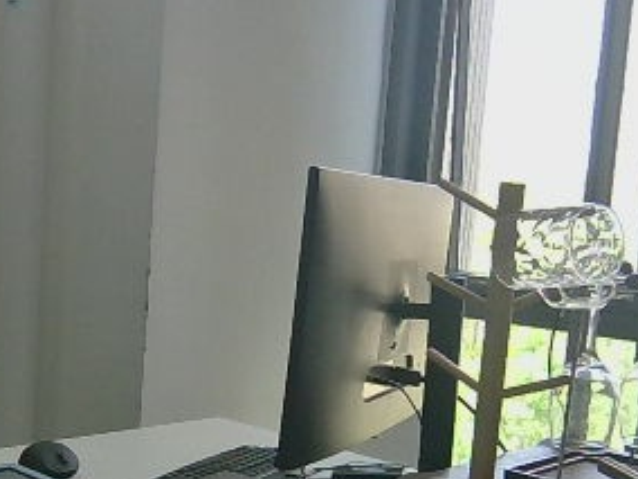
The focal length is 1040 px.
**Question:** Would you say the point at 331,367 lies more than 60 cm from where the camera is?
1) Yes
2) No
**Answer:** 1

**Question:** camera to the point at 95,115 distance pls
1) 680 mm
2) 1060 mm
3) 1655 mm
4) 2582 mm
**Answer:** 4

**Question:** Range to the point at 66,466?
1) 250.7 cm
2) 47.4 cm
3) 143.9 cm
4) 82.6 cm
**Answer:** 3

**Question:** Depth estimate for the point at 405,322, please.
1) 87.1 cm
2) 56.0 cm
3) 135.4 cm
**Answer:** 3

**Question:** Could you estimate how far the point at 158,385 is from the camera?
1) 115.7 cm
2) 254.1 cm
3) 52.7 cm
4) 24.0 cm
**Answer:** 2

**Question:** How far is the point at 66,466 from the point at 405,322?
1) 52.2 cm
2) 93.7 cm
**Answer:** 1

